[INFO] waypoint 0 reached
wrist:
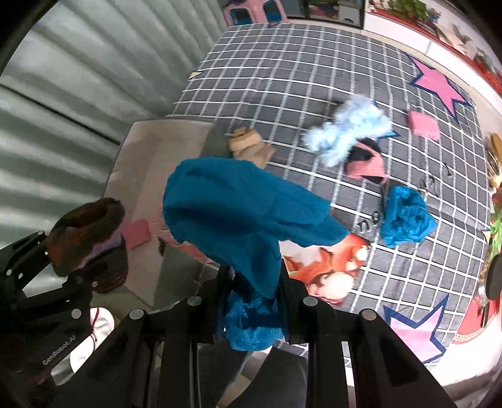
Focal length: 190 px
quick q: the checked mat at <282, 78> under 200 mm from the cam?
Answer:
No
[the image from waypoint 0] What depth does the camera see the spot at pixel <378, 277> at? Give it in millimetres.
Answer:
241
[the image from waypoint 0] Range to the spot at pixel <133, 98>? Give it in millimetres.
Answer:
645
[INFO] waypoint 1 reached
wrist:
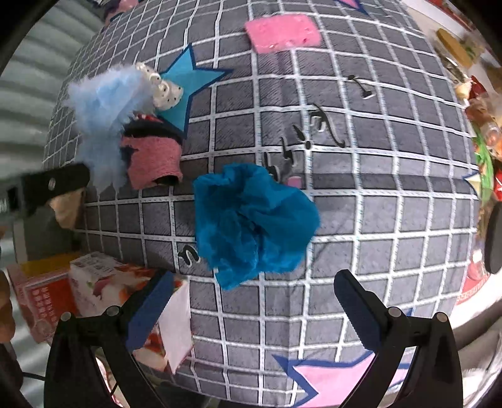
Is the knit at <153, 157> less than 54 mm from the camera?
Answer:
No
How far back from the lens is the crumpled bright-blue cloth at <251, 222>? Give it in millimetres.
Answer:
123
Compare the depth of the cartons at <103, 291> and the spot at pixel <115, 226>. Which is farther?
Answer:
spot at pixel <115, 226>
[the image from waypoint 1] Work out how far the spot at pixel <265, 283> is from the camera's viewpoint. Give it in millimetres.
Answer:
161
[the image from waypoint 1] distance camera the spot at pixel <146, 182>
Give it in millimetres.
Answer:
137
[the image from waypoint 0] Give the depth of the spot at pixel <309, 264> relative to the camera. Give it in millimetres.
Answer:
213
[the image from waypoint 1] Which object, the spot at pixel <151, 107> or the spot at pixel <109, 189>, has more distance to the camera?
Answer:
spot at pixel <109, 189>
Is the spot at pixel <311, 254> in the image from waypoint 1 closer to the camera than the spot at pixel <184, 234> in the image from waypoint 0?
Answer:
No
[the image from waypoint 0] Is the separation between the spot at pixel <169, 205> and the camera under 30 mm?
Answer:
No
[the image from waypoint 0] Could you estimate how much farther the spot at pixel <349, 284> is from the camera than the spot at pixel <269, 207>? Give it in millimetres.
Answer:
113
